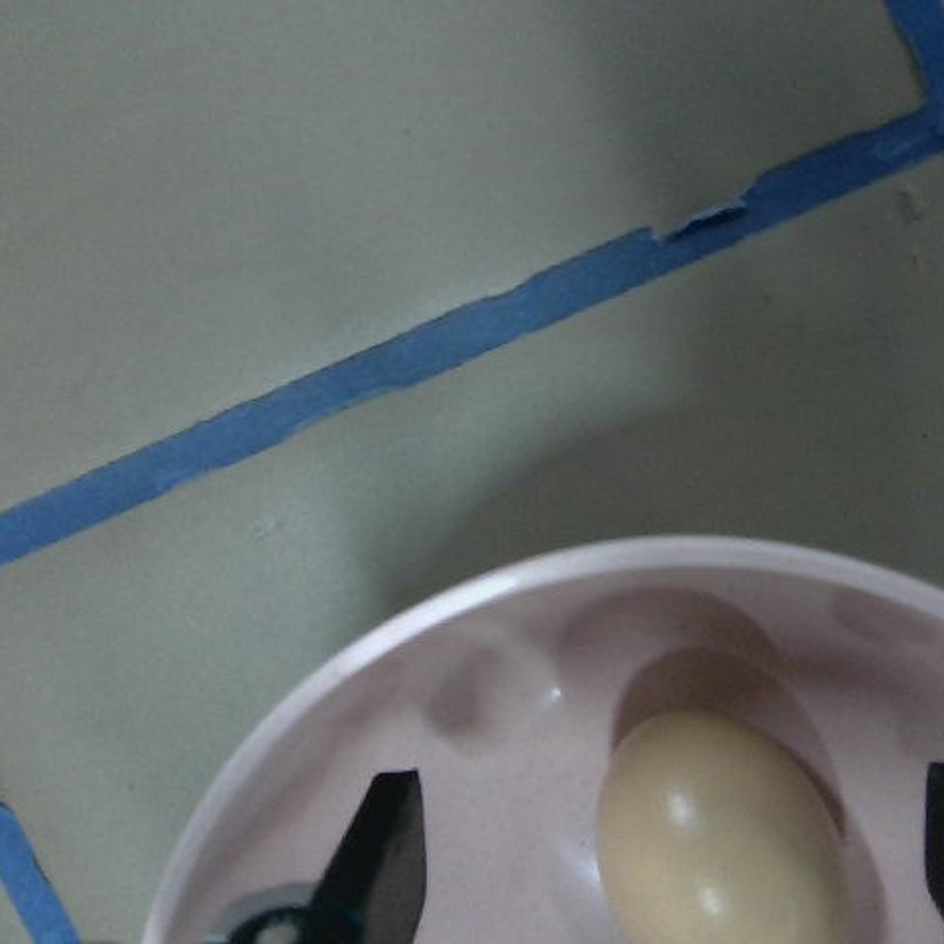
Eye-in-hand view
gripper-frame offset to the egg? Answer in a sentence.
To touch the egg, the robot must shift its gripper 0.8 centimeters to the right, 0.3 centimeters down and 0.4 centimeters back.
